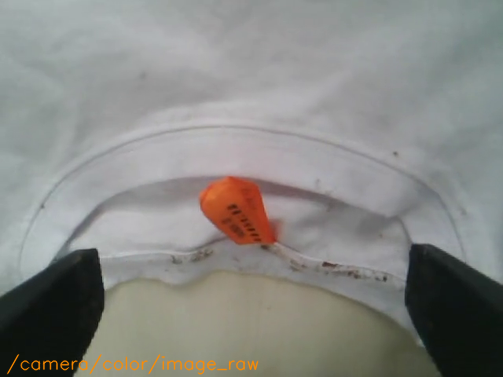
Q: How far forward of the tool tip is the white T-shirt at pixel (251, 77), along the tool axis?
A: Around 0.043 meters.
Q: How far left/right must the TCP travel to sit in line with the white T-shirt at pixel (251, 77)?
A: 0.001 meters left.
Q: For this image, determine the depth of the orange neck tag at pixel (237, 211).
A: Around 0.130 meters.
